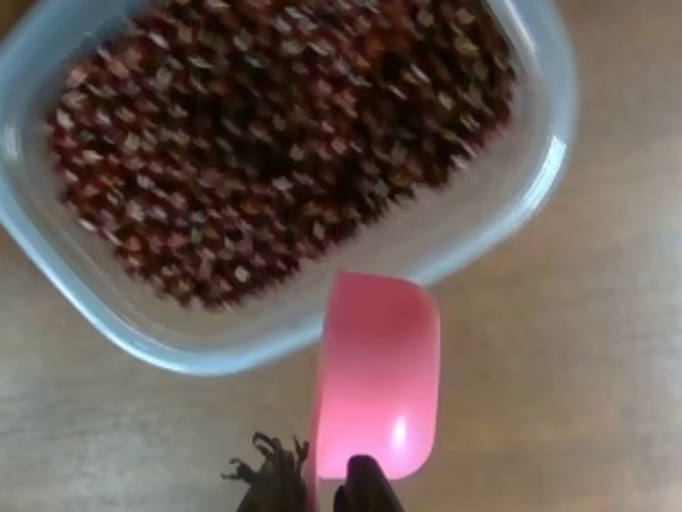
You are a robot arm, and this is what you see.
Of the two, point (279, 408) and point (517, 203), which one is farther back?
point (279, 408)
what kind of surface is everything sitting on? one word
Table
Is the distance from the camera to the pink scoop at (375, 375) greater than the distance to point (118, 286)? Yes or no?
No
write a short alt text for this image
A pink scoop held by a gripper beside a clear container of dark red beans.
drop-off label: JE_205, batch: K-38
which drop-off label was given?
JE_205
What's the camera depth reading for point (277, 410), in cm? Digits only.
32.3
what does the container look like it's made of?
It looks like clear plastic.
